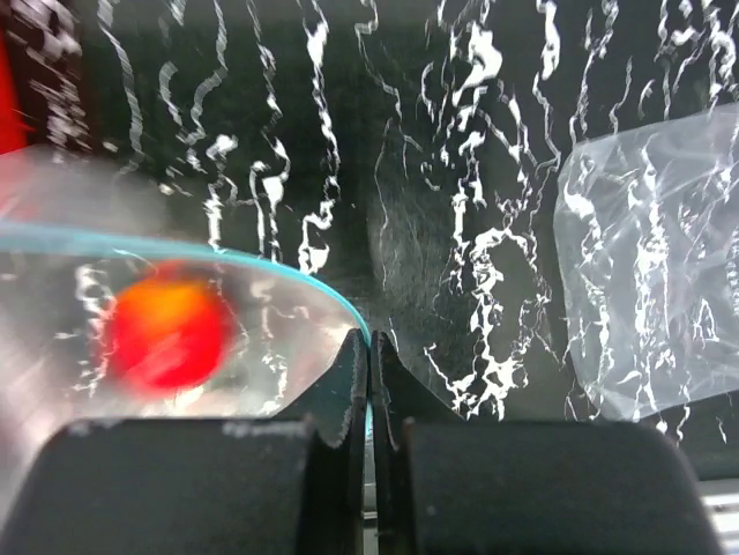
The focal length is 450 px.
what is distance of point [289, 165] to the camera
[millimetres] Roughly 341 millimetres.
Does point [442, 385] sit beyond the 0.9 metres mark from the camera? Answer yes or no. no
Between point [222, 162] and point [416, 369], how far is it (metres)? Somewhere around 0.223 metres.
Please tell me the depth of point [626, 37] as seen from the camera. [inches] 13.6 inches or so.
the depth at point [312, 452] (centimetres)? It's roughly 4.0 centimetres from the lens.
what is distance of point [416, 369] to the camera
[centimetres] Estimated at 37.6 centimetres.
